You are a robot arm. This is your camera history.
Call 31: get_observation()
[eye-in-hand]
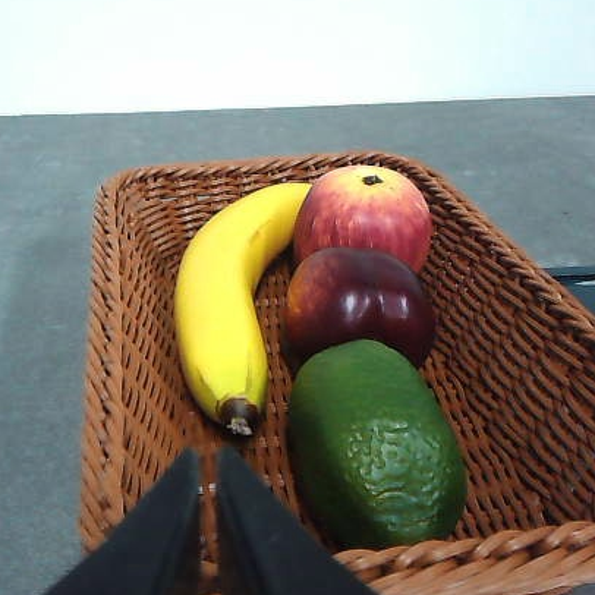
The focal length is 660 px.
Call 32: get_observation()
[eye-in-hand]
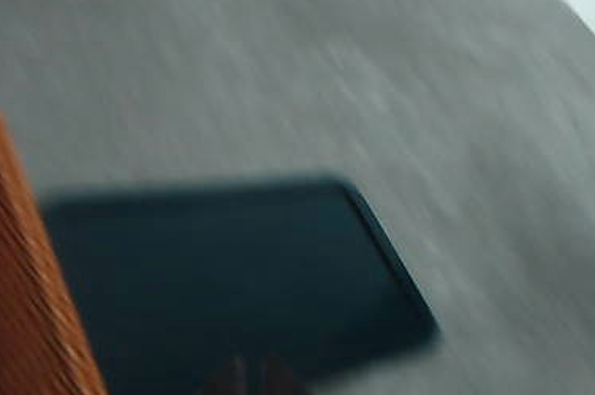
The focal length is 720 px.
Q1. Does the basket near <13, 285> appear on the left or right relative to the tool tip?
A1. left

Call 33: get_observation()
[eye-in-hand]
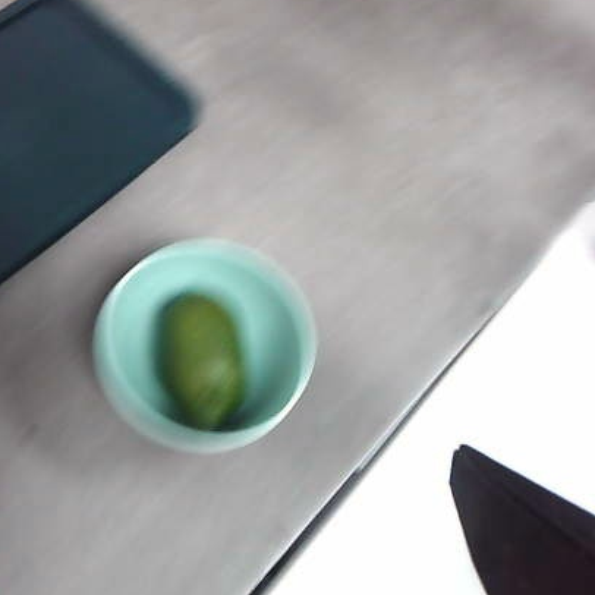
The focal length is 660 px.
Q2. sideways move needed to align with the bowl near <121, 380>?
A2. left: 0.050 m

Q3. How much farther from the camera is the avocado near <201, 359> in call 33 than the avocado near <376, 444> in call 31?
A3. 0.170 m

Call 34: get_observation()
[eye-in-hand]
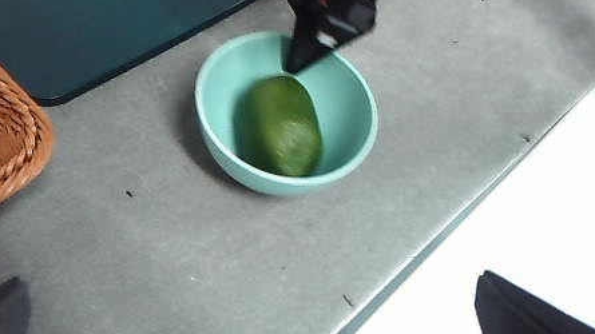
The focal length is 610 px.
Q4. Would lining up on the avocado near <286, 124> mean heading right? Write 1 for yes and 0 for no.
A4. 1

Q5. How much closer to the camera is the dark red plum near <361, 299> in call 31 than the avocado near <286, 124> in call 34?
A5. 0.124 m

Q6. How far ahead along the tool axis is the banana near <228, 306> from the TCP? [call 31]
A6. 0.169 m

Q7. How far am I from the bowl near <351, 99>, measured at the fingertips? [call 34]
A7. 0.322 m

